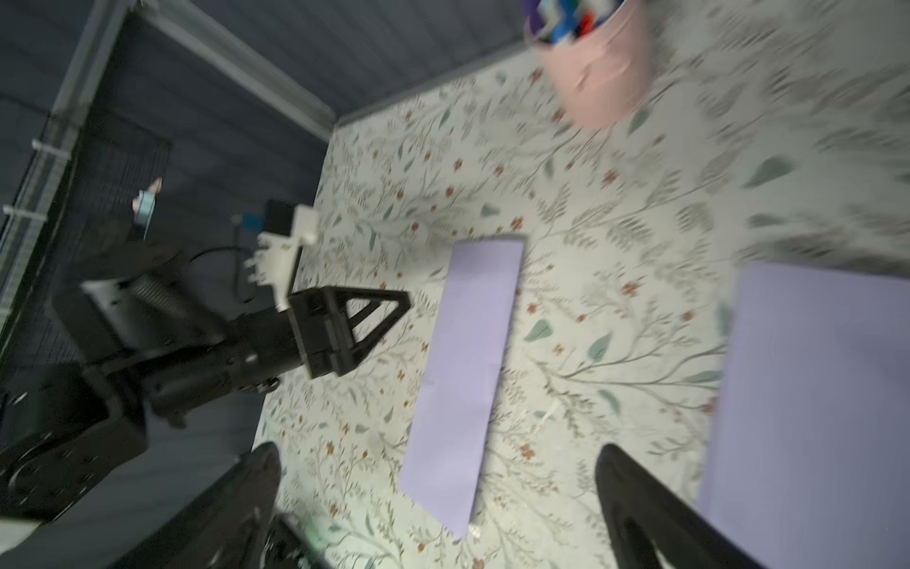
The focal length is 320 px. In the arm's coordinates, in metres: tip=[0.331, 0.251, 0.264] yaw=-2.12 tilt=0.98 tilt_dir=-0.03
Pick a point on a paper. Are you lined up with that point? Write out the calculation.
Paper: at (465, 375)
Spot straight below the gripper: (611, 423)
Error right in the image ≈ -0.157 m
Error up in the image ≈ 0.046 m
Image right, in the arm's axes = (cos(yaw), sin(yaw)) = (cos(-2.12), sin(-2.12)) = (-0.522, -0.853)
Image up, in the arm's axes = (-sin(yaw), cos(yaw)) = (0.853, -0.522)
Move = error right * image right + error up * image up = -0.157 * (-0.522, -0.853) + 0.046 * (0.853, -0.522) = (0.121, 0.110) m
New position = tip + move = (0.331, 0.251) + (0.121, 0.110) = (0.452, 0.361) m
Distance to move = sqrt(0.121^2 + 0.110^2) = 0.164 m
Lined up (within 0.02 m)? 0.164 >= 0.02, so no
